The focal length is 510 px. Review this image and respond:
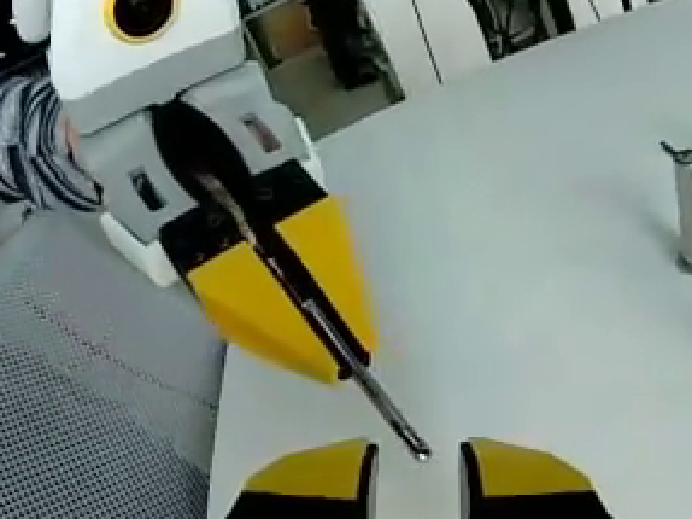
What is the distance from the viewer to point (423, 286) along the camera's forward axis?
296mm

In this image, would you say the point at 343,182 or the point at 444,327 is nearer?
the point at 444,327

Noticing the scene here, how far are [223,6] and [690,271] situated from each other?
23.8 centimetres

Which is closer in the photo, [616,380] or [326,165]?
[616,380]

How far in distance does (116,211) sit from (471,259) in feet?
0.68

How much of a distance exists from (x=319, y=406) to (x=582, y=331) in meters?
0.14

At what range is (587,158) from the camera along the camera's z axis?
318 millimetres

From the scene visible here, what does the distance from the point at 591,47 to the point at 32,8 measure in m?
0.51

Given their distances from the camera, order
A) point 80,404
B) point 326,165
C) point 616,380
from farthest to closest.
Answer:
point 326,165 → point 80,404 → point 616,380

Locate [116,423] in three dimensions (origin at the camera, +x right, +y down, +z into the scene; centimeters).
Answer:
(-12.9, 9.3, 25.6)

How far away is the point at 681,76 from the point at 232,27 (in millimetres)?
372

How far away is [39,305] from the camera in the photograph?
0.27 meters

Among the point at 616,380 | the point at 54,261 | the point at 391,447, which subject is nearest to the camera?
the point at 616,380

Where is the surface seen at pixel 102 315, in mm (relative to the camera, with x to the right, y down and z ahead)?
(-155, 37, 297)

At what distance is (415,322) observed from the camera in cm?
27.5

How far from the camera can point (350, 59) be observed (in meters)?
3.72

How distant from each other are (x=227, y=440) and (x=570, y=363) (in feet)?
0.59

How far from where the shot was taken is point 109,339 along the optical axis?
0.951 feet

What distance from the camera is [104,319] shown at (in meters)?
0.30

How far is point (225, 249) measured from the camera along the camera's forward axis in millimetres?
140

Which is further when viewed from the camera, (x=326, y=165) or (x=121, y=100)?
(x=326, y=165)

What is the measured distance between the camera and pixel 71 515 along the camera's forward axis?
20.2cm

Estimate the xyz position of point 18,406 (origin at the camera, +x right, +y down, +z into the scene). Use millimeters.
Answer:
(-174, 80, 221)
